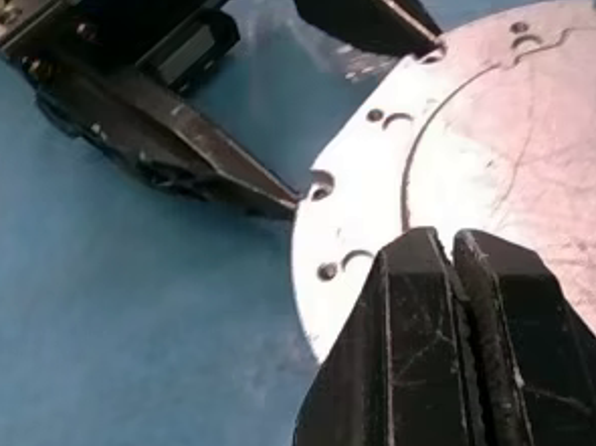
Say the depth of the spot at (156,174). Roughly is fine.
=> Somewhere near 18 centimeters.
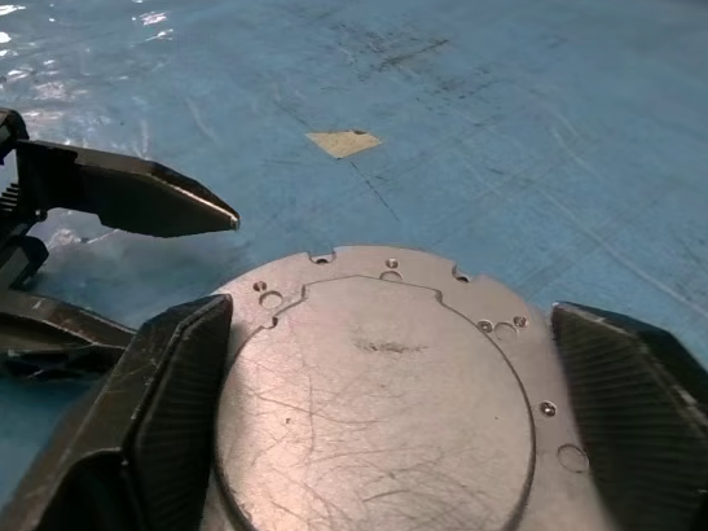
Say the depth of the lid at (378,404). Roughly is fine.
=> Somewhere near 8 centimeters.
